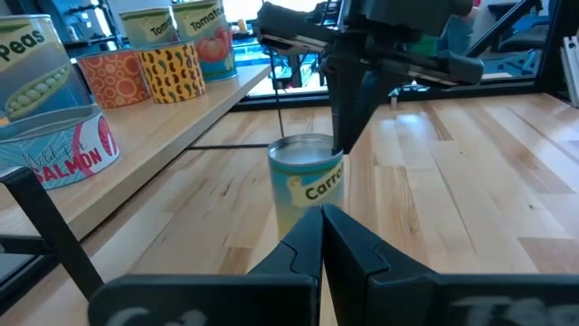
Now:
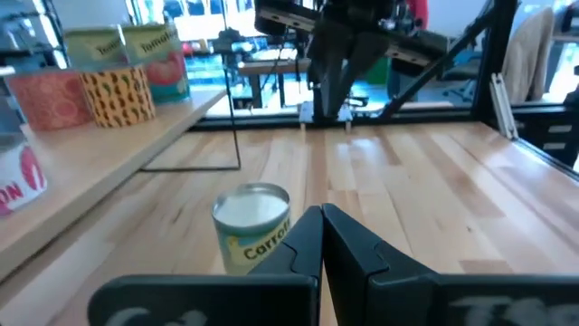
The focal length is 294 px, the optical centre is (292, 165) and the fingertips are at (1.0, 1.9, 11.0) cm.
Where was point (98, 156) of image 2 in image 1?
[157, 129]
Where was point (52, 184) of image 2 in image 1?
[122, 151]
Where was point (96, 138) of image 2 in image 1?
[154, 113]
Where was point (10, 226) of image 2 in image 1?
[92, 188]
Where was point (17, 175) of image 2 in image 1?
[97, 141]
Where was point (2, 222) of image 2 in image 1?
[87, 182]
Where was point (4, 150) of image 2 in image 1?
[85, 120]
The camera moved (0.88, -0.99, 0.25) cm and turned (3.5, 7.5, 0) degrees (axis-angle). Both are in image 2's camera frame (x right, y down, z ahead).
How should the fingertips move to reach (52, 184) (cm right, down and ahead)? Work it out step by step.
Same point in image 1: (122, 151)
Lens distortion: small, but the parallax is too slight for a reliable depth
Depth ≈ 19.6 cm
Right of the camera ≈ -16.3 cm
Down from the camera ≈ 1.2 cm
Offset = (right, down, depth) - fingertips = (-16.3, 1.2, 19.6) - (1.0, 1.9, 11.0) = (-17.3, -0.7, 8.6) cm
Between the fingers? no
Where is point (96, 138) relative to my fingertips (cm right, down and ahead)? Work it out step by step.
Same point in image 1: (154, 113)
Lens distortion: small
Without the rotation = (154, 113) rotated by (-3.5, -7.5, 0) degrees = (105, 128)
Disparity in y = 128 - 138 = -10 px
Pixels from centre = 128 - 165 = -37 px
Depth = (focal length × move down - pixels from centre × move ahead) / disparity = (294 × (-0.99) - (-37) × 0.25) / (-10) = (-291.06 - (-9.25)) / (-10) = -281.81 / (-10) = 28.2 cm
Right of the camera ≈ -19.0 cm
Down from the camera ≈ -2.7 cm
Offset = (right, down, depth) - fingertips = (-19.0, -2.7, 28.2) - (1.0, 1.9, 11.0) = (-20.0, -4.6, 17.2) cm
Between the fingers? no
